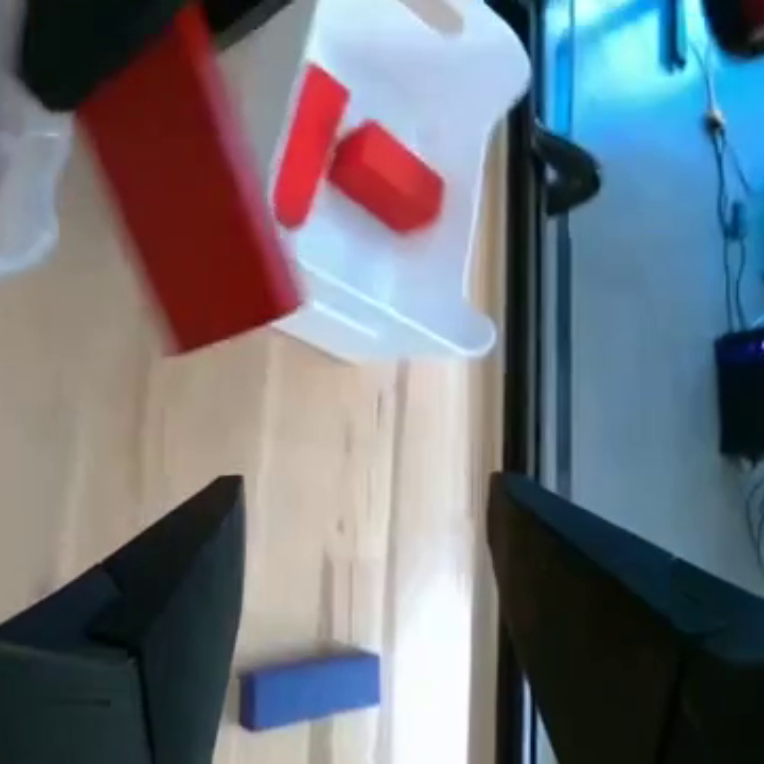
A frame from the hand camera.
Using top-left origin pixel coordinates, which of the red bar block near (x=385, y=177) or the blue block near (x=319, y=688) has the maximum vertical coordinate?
the blue block
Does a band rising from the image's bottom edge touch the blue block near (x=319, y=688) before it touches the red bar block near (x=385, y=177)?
yes
